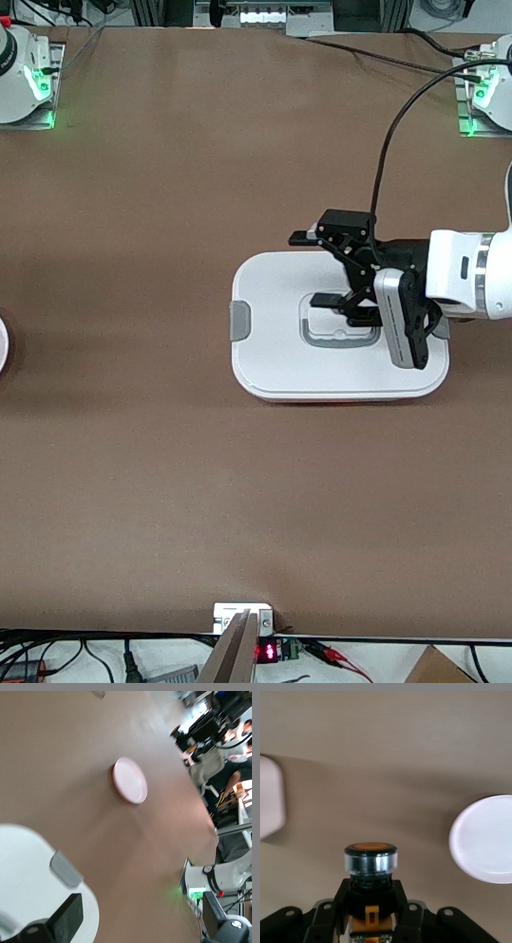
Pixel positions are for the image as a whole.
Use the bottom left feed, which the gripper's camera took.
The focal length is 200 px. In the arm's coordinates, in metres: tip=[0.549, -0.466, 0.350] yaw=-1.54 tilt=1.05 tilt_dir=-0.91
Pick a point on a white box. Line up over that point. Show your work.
White box: at (24, 864)
Going straight down, the gripper lands at: (29, 905)
Offset right in the image ≈ -0.018 m
Offset up in the image ≈ 0.052 m
Image right, in the arm's axes = (cos(yaw), sin(yaw)) = (cos(-1.54), sin(-1.54)) = (0.031, -1.000)
Image up, in the arm's axes = (-sin(yaw), cos(yaw)) = (1.000, 0.031)
Move = offset right × image right + offset up × image up = -0.018 × (0.031, -1.000) + 0.052 × (1.000, 0.031) = (0.051, 0.020) m
Target = tip + move = (0.549, -0.466) + (0.051, 0.020) = (0.600, -0.446) m
Length of the move = √(0.051² + 0.020²) = 0.055 m
Lined up already (within 0.02 m)? 0.055 ≥ 0.02, so no
